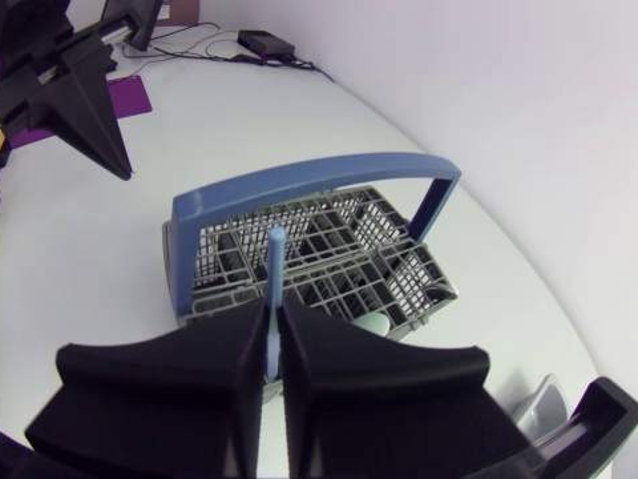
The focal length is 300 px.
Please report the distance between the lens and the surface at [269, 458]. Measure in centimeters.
22.5 centimeters
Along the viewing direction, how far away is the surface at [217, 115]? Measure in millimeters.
563 millimeters
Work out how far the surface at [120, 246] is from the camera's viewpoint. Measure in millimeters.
315 millimeters
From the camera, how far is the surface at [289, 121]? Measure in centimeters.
60.9 centimeters
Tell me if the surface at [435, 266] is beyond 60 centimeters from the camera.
nope
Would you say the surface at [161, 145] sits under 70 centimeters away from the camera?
yep
